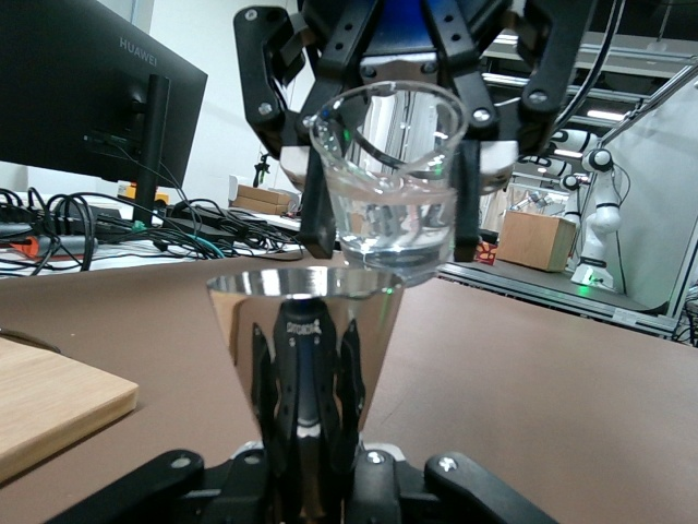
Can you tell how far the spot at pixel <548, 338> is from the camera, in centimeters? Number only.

76.7

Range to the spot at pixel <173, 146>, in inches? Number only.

41.8

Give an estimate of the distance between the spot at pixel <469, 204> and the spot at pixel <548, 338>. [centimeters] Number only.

70.8

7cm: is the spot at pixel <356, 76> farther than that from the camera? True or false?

True.

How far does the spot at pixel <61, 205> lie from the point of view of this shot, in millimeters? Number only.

638

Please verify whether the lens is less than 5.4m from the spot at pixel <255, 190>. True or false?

True.

